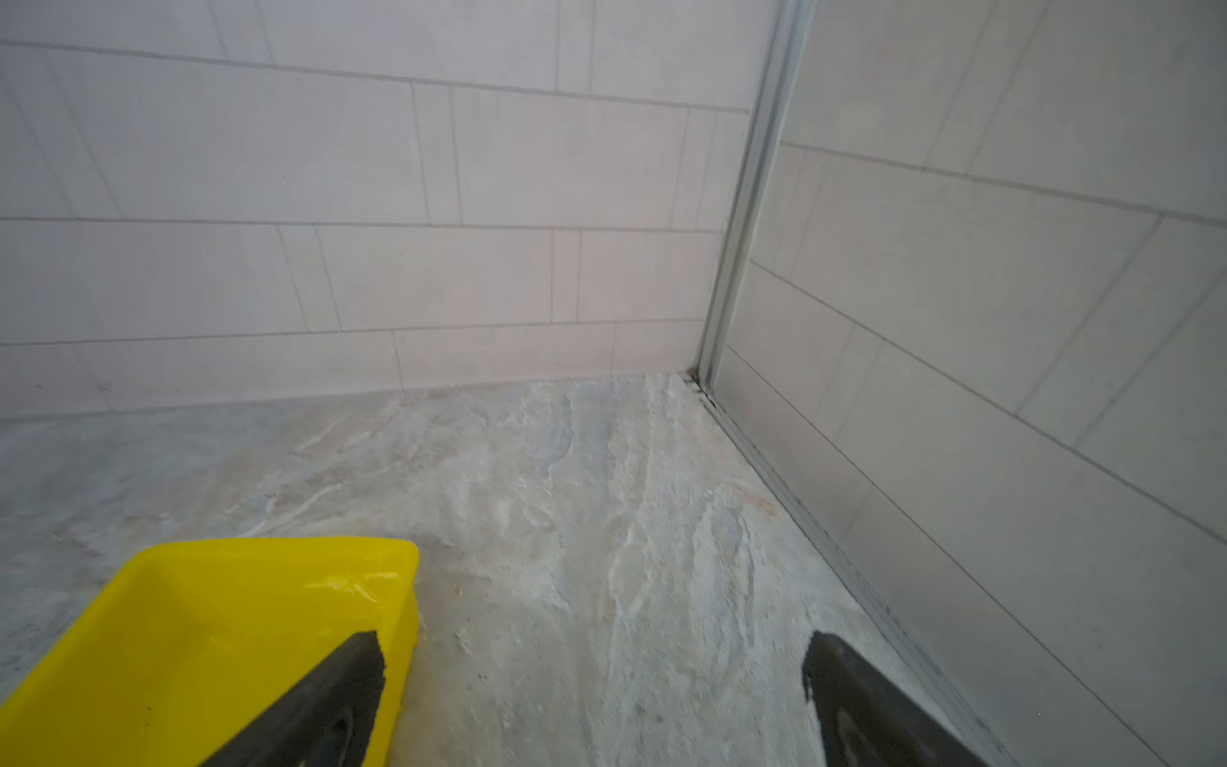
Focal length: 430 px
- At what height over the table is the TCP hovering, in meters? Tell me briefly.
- The drop is 0.226 metres.
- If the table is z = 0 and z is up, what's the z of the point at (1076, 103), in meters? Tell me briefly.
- Its height is 0.341 metres.
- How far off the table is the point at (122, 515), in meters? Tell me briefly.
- It's 0.000 metres up.
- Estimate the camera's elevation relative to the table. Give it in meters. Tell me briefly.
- It's 0.319 metres up.
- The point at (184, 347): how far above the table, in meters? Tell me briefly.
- Its height is 0.070 metres.
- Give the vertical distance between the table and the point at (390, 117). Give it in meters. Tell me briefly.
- Its height is 0.290 metres.
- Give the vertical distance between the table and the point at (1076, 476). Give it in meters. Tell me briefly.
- It's 0.154 metres up.
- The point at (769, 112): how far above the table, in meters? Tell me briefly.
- Its height is 0.324 metres.
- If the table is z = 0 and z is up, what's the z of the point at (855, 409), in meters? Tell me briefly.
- It's 0.095 metres up.
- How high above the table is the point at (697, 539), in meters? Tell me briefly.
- Its height is 0.000 metres.
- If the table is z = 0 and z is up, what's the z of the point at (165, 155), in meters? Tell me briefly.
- It's 0.249 metres up.
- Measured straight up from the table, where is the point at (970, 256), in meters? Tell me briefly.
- Its height is 0.249 metres.
